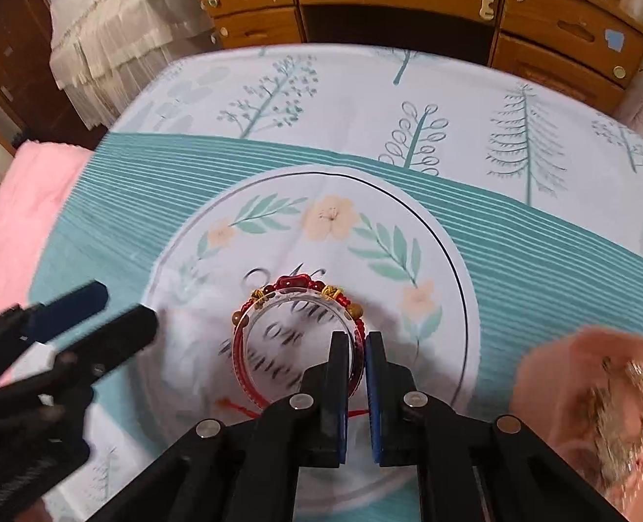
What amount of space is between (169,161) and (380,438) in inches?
10.11

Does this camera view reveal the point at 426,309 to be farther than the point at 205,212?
No

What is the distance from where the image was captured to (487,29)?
0.435 m

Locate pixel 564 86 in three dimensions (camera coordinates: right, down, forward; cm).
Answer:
(54.7, -42.0, 43.3)

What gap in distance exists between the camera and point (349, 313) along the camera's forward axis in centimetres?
12.5

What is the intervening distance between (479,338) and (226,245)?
15.3 centimetres

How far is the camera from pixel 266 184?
192 mm

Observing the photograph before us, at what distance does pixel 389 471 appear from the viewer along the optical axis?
114mm

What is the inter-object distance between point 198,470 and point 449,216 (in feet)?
0.539

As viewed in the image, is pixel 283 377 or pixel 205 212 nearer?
pixel 283 377

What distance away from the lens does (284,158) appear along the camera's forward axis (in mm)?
199

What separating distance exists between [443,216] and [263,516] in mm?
161

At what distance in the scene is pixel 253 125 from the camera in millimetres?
221

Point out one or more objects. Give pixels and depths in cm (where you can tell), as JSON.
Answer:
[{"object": "tablecloth", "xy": [326, 216], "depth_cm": 17.3}, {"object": "pink tray", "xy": [566, 373]}, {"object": "red beaded string bracelet", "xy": [291, 292]}]

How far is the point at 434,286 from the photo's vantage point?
145mm

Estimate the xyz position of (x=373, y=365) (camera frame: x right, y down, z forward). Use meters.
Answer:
(0.017, 0.035, 0.095)

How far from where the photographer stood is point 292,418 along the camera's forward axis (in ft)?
0.229

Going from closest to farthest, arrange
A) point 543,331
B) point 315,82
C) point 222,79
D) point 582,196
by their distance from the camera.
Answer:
point 543,331, point 582,196, point 315,82, point 222,79
